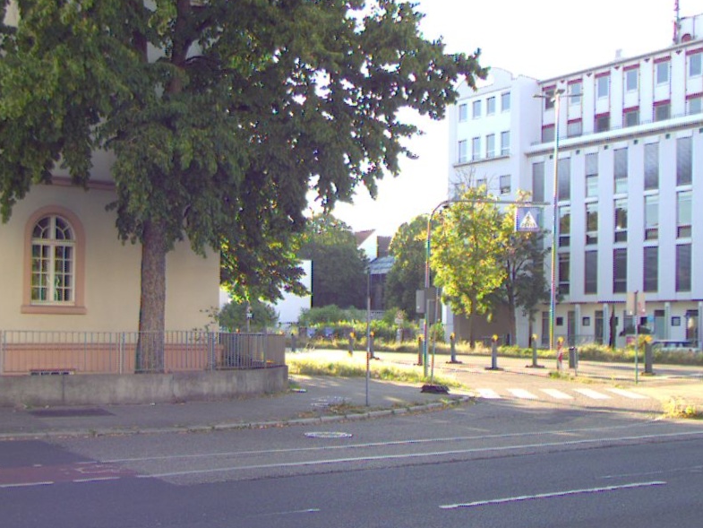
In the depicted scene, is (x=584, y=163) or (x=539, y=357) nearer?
(x=539, y=357)

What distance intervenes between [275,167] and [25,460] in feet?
30.5

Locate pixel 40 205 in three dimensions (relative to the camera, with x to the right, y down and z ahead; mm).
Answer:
(-7353, -1338, 20194)

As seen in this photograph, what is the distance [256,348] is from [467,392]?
6.68m

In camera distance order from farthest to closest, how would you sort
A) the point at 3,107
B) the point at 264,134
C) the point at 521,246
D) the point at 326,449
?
the point at 521,246
the point at 264,134
the point at 3,107
the point at 326,449

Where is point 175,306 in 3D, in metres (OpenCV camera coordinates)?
(-4.55, 1.04, 22.16)

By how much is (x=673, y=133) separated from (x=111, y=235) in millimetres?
53516

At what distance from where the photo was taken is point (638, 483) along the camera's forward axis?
8.87 m

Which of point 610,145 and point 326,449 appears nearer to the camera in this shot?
point 326,449

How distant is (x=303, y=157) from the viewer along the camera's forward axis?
58.8 ft

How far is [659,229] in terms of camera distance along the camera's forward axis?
66.2 m

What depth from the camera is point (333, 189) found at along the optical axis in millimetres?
18563

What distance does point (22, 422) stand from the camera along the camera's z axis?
43.3 feet

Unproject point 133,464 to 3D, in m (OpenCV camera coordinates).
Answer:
(-2.47, 2.17, 9.65)

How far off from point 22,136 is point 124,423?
5.58 meters

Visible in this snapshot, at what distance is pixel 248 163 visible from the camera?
58.5 ft

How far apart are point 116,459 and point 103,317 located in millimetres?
11534

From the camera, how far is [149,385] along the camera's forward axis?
17.3m

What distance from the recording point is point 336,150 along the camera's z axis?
18.3 meters

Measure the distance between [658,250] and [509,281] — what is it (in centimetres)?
1079

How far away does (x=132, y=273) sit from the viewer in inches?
845

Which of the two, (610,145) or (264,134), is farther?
(610,145)

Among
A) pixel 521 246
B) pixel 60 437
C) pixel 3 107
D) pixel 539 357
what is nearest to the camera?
pixel 60 437
